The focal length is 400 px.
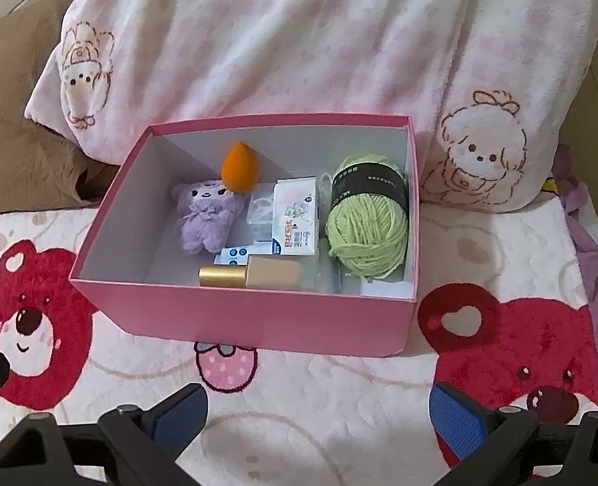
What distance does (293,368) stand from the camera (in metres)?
0.344

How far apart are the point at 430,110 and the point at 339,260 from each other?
0.585 feet

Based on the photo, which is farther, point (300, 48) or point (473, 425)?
point (300, 48)

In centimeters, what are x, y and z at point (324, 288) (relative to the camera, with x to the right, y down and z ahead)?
(2.3, 4.2, 37.6)

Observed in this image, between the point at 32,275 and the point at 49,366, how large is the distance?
0.492 ft

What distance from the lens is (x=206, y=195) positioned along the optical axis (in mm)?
433

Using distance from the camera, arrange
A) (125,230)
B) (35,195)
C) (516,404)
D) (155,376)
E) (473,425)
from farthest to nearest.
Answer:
1. (35,195)
2. (125,230)
3. (155,376)
4. (516,404)
5. (473,425)

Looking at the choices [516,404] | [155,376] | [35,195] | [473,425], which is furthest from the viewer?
[35,195]

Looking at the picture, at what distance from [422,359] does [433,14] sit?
0.318 m

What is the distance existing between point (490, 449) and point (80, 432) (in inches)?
3.58

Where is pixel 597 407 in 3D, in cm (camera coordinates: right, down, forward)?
(26.4, 13.5, 26.4)

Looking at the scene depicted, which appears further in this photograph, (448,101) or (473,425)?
(448,101)

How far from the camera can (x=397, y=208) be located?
357 millimetres

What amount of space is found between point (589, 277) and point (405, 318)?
0.780 feet

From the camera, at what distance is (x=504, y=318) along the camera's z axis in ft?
1.102

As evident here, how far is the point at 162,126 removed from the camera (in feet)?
1.369

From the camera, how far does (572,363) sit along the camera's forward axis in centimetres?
29.4

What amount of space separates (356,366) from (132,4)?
44.4 centimetres

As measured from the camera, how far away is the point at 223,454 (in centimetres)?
30.0

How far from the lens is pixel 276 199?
395mm

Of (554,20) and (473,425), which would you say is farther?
(554,20)

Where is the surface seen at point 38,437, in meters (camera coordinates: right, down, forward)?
(-0.057, 0.039, 0.066)

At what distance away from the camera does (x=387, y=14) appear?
340 mm
